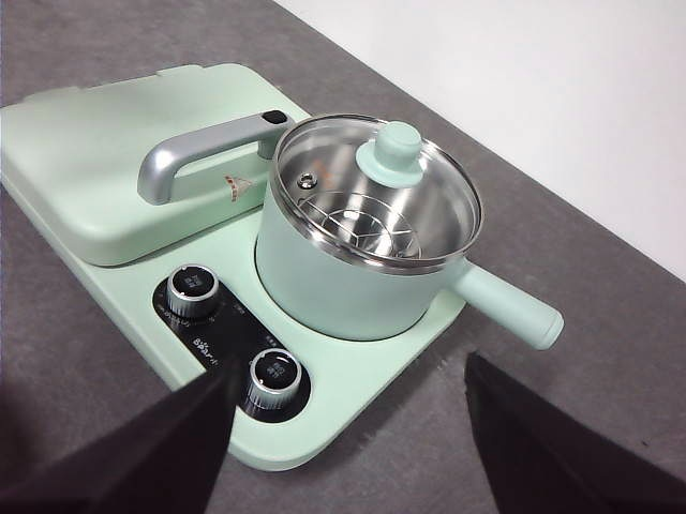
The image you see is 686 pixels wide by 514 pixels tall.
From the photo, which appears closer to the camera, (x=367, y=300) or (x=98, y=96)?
(x=367, y=300)

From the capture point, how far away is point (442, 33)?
692mm

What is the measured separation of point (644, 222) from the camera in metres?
0.630

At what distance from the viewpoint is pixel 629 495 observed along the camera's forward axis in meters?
0.066

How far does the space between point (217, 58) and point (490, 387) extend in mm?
679

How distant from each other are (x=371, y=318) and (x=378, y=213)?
3.67 inches

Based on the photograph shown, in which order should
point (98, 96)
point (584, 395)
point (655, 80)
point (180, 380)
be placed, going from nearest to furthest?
point (180, 380) → point (98, 96) → point (584, 395) → point (655, 80)

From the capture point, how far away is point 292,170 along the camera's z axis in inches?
13.83

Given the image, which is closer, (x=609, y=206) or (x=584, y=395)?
(x=584, y=395)

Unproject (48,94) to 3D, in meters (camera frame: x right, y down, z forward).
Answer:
(-0.248, -0.132, 0.397)

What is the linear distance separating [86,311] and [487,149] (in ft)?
1.859

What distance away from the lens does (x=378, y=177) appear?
323mm

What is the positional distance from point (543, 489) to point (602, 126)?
25.07 inches

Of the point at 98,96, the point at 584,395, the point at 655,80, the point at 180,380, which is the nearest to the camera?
the point at 180,380

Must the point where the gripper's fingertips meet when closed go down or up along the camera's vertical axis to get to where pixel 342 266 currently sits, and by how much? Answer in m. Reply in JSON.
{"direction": "up", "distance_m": 0.023}

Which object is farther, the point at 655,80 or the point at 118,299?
the point at 655,80

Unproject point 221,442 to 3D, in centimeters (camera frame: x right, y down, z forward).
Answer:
(-2.9, 4.2, 10.9)

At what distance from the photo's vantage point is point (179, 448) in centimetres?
8.9

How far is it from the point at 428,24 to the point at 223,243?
50.1 centimetres

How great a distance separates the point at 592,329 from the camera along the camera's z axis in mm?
517

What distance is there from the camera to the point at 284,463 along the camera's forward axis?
0.289 meters

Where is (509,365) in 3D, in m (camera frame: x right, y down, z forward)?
(0.148, 0.103, 0.453)

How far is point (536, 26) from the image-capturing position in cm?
61.4

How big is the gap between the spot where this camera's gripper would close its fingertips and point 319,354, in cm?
22.1

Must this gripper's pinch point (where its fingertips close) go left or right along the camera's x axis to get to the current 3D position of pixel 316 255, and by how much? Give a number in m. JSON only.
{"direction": "left", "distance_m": 0.023}

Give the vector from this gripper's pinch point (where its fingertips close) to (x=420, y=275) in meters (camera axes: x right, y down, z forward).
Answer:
(0.044, -0.016, 0.188)

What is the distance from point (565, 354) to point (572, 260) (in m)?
0.153
